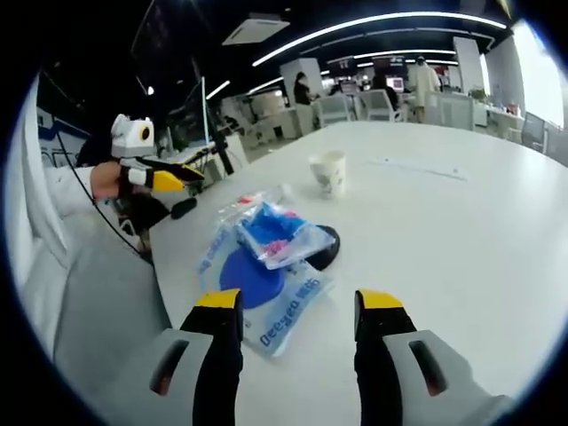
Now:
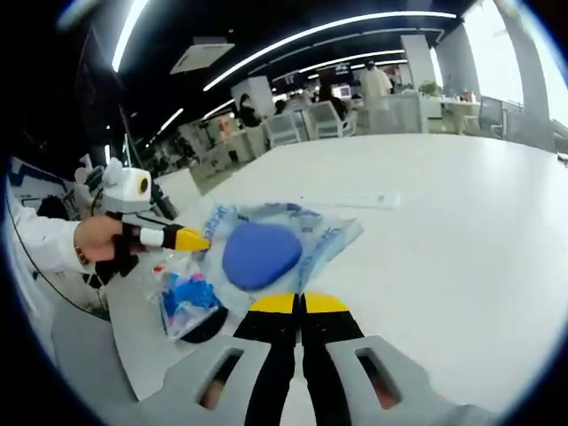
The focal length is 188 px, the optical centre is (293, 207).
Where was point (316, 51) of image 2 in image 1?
[368, 40]
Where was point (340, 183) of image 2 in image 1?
[416, 155]
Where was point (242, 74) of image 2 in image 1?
[294, 54]
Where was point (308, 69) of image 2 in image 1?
[362, 56]
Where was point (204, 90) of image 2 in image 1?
[253, 65]
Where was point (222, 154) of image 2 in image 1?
[266, 129]
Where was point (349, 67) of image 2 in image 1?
[403, 60]
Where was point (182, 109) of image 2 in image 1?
[229, 81]
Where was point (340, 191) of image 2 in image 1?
[418, 160]
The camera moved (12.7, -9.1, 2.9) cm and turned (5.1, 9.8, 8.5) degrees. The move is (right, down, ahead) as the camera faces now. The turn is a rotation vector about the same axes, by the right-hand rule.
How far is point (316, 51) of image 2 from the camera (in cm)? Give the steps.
In image 1: (368, 40)
Lens distortion: too large to triangulate
Estimated depth ~ 385.3 cm
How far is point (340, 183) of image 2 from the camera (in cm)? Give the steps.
In image 1: (416, 155)
Lens distortion: too large to triangulate
Estimated depth ~ 48.7 cm
